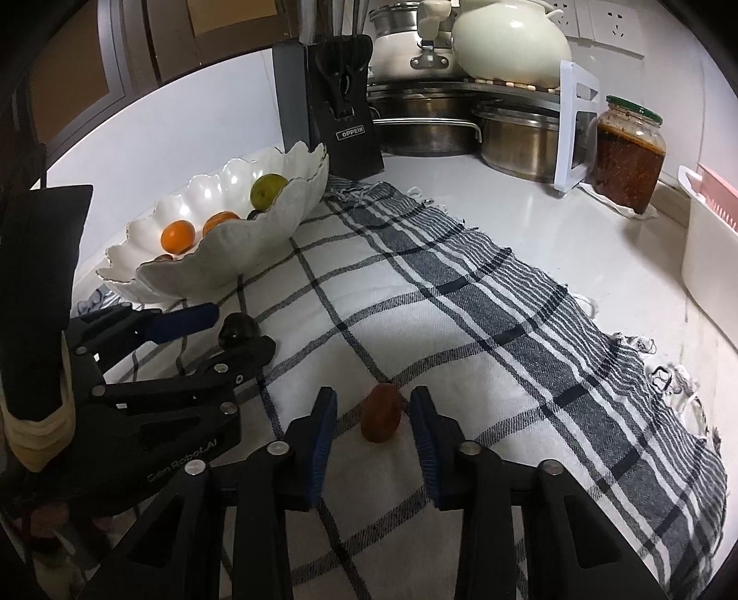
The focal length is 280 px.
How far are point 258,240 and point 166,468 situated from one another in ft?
0.555

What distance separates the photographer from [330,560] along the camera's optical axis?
88 mm

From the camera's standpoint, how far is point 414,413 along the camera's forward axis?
107 millimetres

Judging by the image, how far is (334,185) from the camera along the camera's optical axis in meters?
0.324

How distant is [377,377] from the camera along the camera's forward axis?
0.150 m

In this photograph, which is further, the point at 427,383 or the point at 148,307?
the point at 148,307

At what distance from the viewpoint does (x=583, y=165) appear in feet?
0.906

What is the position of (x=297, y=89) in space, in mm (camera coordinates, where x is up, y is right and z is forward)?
(278, -93, 255)

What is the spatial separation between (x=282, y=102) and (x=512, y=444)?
452mm

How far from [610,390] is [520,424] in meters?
0.063

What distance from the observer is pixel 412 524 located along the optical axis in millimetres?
96

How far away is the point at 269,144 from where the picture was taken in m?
0.409

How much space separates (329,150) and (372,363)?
0.283 metres

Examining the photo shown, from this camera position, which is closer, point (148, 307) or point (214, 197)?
point (148, 307)

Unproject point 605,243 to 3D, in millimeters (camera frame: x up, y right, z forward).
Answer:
(73, 227, 202)

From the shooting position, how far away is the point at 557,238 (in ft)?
0.699

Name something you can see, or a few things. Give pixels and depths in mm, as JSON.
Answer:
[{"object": "small reddish-brown fruit", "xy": [380, 413], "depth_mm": 124}, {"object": "black knife block", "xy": [343, 116], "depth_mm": 293}]

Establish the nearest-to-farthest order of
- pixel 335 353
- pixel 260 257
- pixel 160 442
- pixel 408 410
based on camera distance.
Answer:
pixel 160 442 → pixel 408 410 → pixel 335 353 → pixel 260 257
